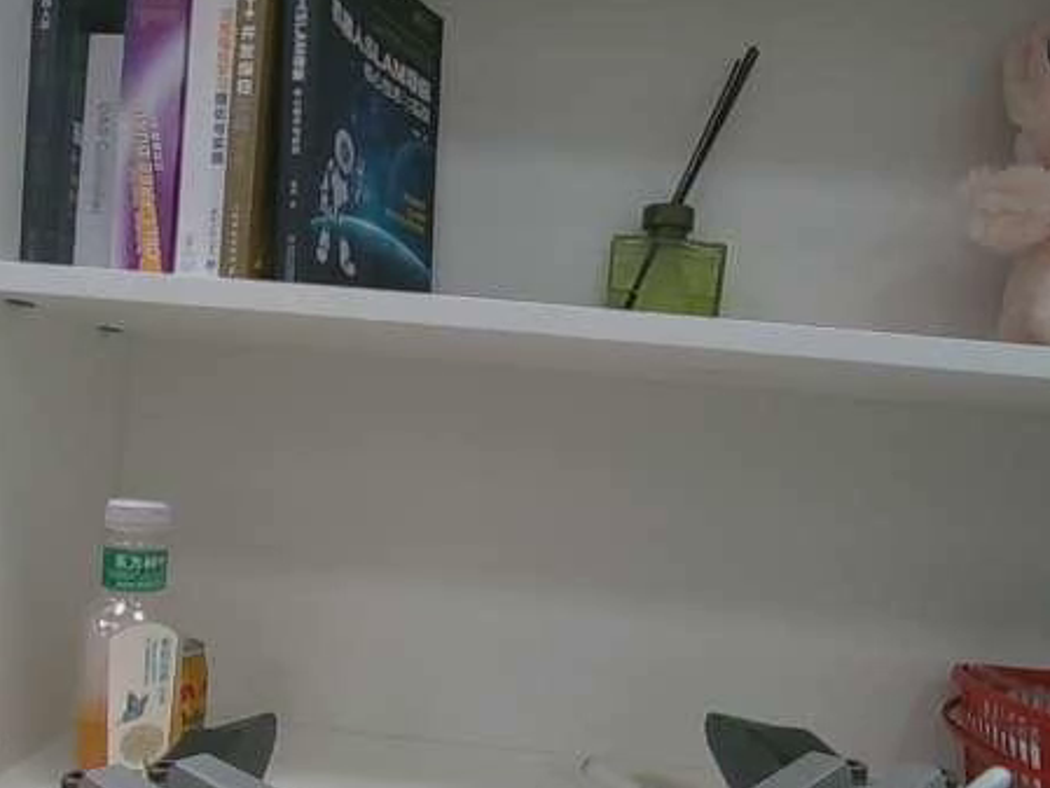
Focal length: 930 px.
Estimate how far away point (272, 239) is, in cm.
58.5
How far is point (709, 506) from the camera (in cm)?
76.1
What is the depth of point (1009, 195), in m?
0.629
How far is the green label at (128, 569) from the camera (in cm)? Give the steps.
Actual span ≈ 3.8 cm
Edges: (104, 569), (167, 569)
Span in pixels = 167 - 104 = 63 px
Depth = focal length × actual span / span in pixels = 930 × 3.8 / 63 = 56.1 cm
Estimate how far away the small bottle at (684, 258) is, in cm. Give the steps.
Actual span ≈ 8.7 cm
Edges: (612, 253), (726, 262)
Span in pixels = √((726 - 612)² + (262 - 253)²) = 114 px
Depth = focal length × actual span / span in pixels = 930 × 8.7 / 114 = 71.0 cm
